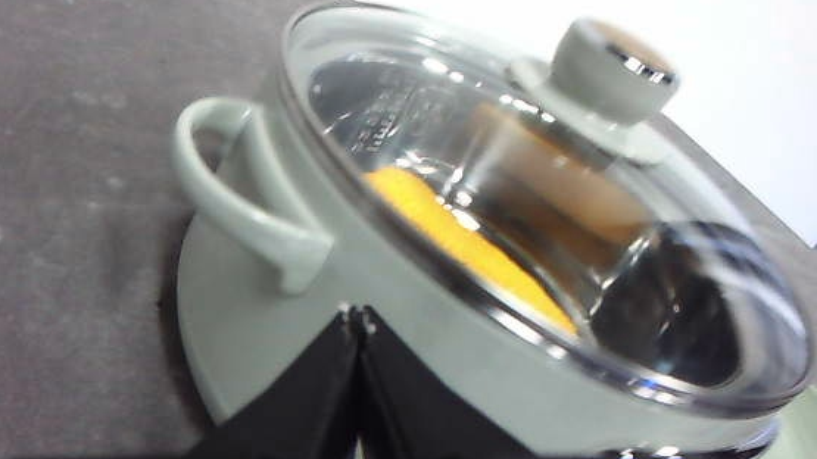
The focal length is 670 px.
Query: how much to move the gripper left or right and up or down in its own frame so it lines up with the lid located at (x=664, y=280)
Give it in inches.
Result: 5.9 in to the right and 3.3 in down
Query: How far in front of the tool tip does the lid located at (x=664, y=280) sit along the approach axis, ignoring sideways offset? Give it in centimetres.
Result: About 18.7 cm
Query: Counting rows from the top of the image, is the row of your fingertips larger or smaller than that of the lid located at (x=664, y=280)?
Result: Larger
